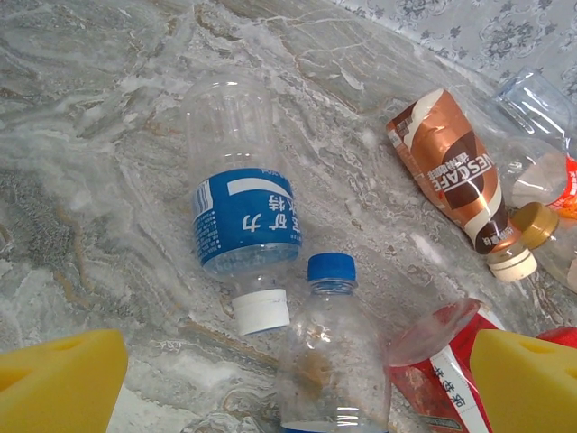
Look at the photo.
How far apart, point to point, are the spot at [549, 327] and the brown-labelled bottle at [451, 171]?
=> ~0.161 m
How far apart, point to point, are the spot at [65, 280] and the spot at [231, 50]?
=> ~0.235 m
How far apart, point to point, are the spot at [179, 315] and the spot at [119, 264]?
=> ~0.050 m
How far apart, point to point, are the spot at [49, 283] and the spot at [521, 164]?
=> ~0.366 m
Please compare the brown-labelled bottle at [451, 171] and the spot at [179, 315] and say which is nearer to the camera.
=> The spot at [179, 315] is the nearer one.
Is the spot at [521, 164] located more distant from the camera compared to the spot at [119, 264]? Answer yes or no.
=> yes
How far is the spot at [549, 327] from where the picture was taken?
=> 0.296 m or so.
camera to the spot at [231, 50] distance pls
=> Its depth is about 0.323 m.
